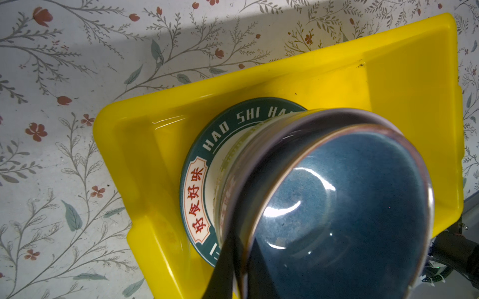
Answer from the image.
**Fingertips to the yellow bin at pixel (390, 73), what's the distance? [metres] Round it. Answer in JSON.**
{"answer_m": 0.31}

